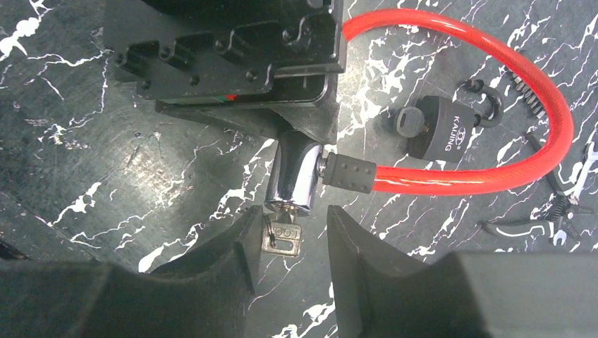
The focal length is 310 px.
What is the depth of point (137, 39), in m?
0.094
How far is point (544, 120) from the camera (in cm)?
33.9
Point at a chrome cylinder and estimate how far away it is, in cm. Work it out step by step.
Position in the image: (293, 174)
Opposite edges: (272, 168), (317, 177)
Size in the image = sqrt((317 - 272)^2 + (177 - 168)^2) = 46 px
Real size: about 2.3 cm
Depth = focal length * real size / size in the image = 310 * 2.3 / 46 = 15.5 cm
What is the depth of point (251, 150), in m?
0.245
